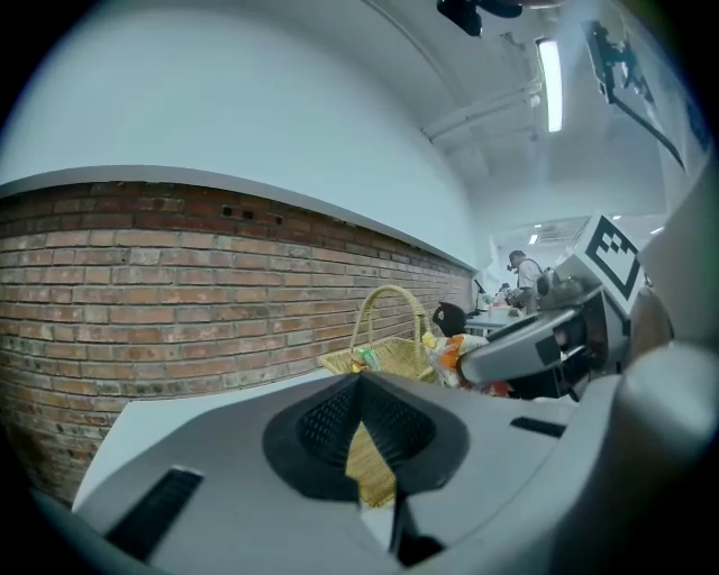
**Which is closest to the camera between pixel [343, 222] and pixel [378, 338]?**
Looks like pixel [343, 222].

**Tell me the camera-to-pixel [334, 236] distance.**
Estimated at 78.3 cm.

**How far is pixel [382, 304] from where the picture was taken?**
I'd say 99.8 cm.

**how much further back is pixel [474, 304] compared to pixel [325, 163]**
by 190.8 cm

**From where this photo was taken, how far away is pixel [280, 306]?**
Around 60.6 cm.

